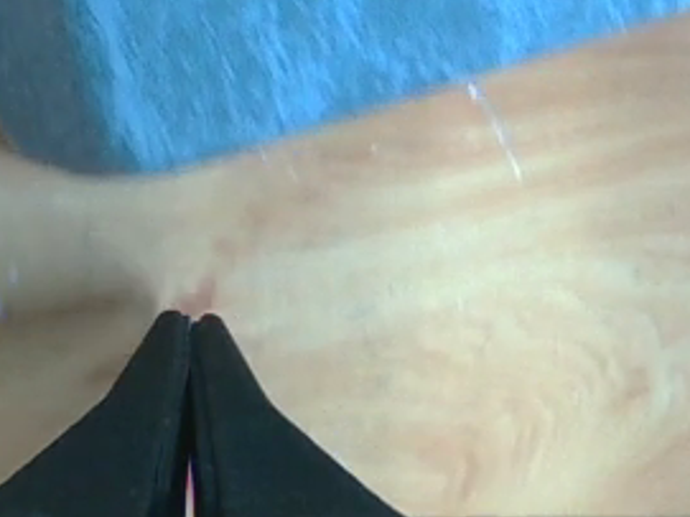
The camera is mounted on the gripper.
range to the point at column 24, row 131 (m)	0.127
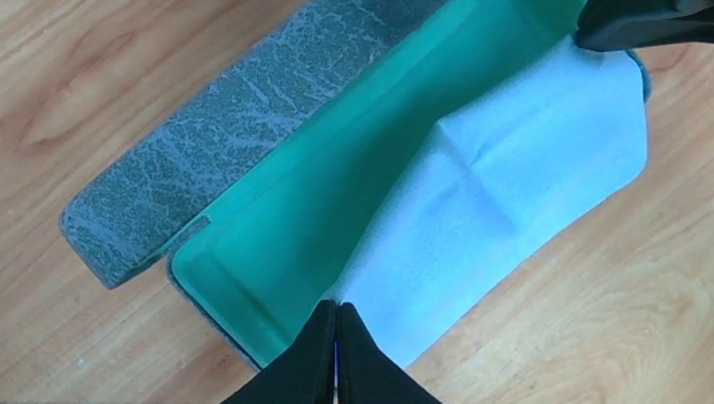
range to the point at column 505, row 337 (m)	0.207
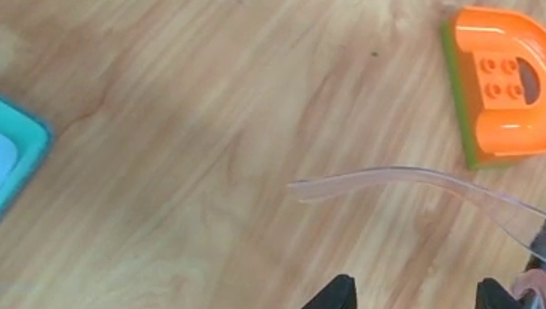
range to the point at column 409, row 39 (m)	0.401
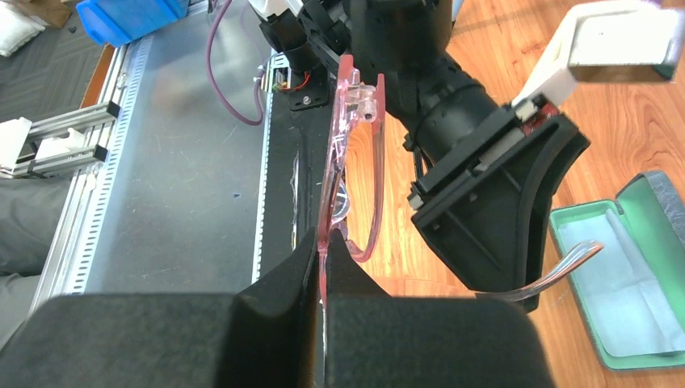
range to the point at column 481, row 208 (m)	0.203
